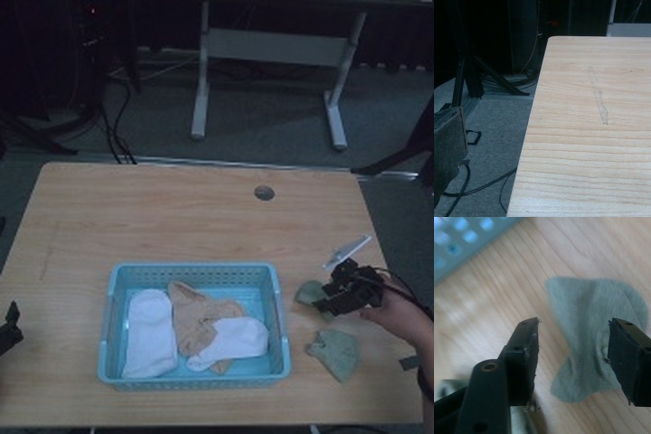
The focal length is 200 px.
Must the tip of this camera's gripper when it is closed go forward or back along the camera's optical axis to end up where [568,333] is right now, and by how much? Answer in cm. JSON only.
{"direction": "forward", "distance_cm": 2.3}

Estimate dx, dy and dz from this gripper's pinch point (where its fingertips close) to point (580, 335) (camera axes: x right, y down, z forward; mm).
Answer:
(11, 1, 22)

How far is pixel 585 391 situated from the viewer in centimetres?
13.5

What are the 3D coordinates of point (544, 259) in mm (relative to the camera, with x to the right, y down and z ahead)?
(2, -53, 160)

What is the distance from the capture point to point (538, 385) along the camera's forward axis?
148mm

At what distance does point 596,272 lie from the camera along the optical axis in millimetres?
155

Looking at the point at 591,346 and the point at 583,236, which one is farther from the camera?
the point at 583,236

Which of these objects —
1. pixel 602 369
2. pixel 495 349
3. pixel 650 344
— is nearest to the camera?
pixel 650 344

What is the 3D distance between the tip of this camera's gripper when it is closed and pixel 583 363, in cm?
3.1

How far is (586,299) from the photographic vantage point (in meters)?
0.14

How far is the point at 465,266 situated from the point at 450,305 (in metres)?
0.03

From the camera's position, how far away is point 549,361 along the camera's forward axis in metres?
0.15

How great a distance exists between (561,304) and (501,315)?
1.94 inches

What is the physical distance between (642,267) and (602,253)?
0.03 metres

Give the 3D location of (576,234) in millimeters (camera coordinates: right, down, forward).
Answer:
(28, -75, 161)

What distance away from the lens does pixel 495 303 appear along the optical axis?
0.16m

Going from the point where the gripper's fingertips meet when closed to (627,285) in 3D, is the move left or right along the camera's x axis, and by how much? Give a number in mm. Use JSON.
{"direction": "right", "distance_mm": 47}

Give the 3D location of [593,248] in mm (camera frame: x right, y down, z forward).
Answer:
(42, -63, 158)

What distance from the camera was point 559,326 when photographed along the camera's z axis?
151mm

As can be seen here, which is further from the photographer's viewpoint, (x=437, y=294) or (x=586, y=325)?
(x=437, y=294)

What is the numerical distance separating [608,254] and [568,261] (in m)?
0.03

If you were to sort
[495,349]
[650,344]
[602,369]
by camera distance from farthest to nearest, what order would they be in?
[495,349] > [602,369] > [650,344]

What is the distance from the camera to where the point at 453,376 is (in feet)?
0.51

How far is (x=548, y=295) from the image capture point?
0.15 metres

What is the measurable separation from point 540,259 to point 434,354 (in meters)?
0.11

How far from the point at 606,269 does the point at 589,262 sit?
0.01m

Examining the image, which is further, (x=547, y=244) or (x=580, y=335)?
(x=547, y=244)
